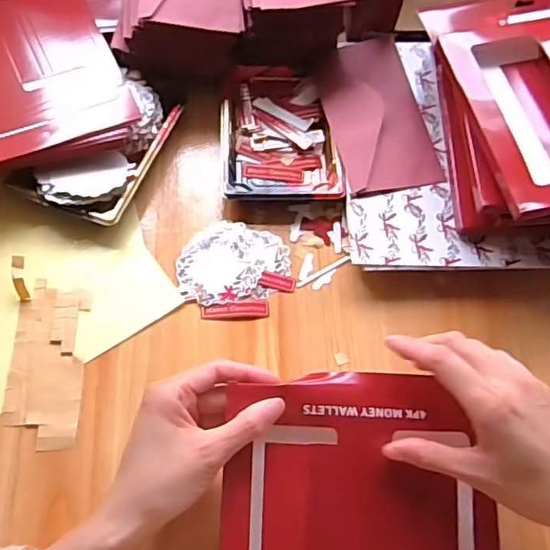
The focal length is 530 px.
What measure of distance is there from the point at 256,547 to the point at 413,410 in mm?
144

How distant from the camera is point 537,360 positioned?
1.495ft

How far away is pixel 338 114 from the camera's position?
1.754ft

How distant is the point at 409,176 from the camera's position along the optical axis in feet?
1.681

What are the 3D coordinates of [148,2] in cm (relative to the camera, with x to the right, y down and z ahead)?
(-11.4, -24.0, 50.8)

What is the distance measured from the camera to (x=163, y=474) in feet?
1.022

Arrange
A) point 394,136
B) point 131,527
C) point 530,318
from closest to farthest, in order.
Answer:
point 131,527, point 530,318, point 394,136

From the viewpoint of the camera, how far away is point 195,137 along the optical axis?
0.545 m

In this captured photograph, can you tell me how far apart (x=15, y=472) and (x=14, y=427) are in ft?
0.117

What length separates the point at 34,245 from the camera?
477 mm

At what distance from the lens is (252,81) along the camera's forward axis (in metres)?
0.575

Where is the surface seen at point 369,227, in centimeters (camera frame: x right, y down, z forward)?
(8.2, -4.0, 48.0)

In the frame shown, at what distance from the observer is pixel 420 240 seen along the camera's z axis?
47.9 cm

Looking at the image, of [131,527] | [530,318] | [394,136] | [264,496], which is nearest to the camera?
[131,527]

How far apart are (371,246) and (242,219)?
0.401 feet

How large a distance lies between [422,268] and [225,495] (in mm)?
255

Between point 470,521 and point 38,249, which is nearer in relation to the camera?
point 470,521

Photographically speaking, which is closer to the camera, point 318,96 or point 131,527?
point 131,527

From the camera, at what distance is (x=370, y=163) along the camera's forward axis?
0.503 meters

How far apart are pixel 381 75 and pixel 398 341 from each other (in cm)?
31.4

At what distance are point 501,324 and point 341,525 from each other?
232 mm

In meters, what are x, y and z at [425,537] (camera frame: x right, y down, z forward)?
(0.105, 0.184, 0.356)

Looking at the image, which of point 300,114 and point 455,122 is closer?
point 455,122
